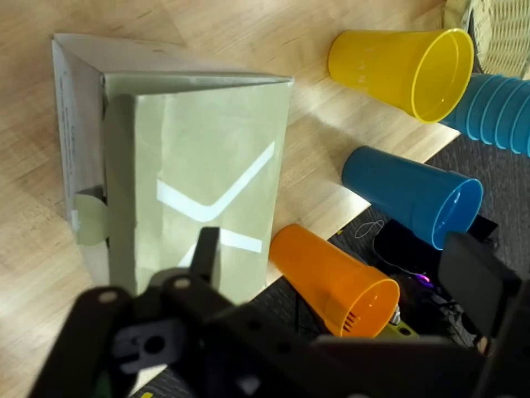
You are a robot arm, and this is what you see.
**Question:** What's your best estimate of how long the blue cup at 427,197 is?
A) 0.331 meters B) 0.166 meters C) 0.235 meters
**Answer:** B)

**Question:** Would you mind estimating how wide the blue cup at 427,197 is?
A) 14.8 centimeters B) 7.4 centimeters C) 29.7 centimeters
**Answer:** B)

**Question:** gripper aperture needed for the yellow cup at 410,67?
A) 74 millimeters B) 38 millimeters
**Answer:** A)

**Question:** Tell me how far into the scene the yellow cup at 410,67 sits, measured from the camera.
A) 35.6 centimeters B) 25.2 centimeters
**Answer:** A)

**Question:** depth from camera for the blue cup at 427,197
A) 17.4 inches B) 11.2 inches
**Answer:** A)

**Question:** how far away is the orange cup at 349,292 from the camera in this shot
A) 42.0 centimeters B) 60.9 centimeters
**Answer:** A)

